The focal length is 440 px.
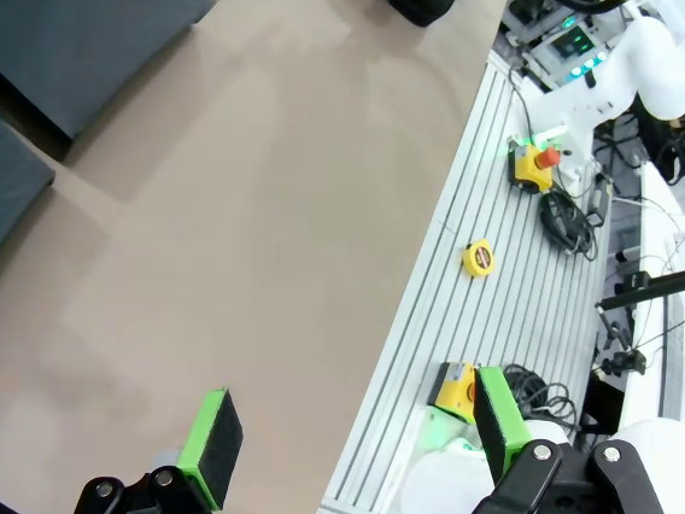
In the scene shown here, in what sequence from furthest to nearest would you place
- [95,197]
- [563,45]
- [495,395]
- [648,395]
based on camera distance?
[563,45]
[648,395]
[95,197]
[495,395]

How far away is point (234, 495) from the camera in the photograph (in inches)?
13.86

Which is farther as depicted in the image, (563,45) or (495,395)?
(563,45)

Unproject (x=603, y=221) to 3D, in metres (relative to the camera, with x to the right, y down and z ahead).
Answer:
(0.637, -0.089, 0.938)

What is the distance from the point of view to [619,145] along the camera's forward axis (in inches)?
104.71

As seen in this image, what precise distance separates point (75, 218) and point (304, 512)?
34.9 cm

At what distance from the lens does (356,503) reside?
0.547 metres

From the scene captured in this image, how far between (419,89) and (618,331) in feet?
2.026

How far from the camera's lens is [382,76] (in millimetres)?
554

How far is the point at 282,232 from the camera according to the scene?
436 mm

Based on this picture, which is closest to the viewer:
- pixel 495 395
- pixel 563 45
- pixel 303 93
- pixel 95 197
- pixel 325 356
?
pixel 495 395

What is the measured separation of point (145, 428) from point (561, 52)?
2994 mm

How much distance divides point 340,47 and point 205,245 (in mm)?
322

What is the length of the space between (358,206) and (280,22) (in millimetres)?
258

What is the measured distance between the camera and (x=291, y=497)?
1.232 ft

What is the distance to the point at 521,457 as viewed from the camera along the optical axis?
9.1 cm

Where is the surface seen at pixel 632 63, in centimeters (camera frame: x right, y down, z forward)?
(56.3, -38.2, 66.4)

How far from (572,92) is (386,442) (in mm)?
779

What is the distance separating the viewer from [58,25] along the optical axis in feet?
0.931

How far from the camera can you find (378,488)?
567 millimetres

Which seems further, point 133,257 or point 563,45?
point 563,45

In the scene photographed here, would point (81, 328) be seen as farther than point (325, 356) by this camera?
No

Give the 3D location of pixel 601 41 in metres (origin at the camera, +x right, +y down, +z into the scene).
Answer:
(1.593, -1.344, 2.150)
